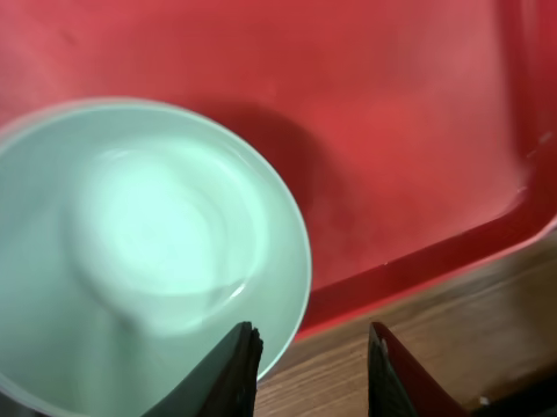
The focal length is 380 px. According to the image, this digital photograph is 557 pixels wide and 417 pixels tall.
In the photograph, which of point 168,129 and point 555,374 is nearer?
point 168,129

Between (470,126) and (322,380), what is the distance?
16.0 cm

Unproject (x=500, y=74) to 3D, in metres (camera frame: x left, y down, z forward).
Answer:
(-0.112, -0.068, 0.179)

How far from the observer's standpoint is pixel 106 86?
16.2cm

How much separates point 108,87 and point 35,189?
0.165 ft

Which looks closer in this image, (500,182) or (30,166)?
(30,166)

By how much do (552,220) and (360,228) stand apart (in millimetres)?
105

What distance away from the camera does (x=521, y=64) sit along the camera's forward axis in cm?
17.7

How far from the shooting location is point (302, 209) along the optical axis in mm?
184

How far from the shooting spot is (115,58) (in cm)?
15.9

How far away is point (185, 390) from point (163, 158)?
0.122m

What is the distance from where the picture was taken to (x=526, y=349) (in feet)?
0.739

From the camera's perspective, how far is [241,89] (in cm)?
16.7

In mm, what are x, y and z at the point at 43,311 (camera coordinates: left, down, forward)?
(99, 44, 168)

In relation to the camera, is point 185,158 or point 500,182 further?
point 500,182

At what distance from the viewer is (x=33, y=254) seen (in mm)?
165

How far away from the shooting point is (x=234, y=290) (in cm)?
18.9

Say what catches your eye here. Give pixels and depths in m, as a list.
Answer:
- pale green bowl (116,242): 0.177 m
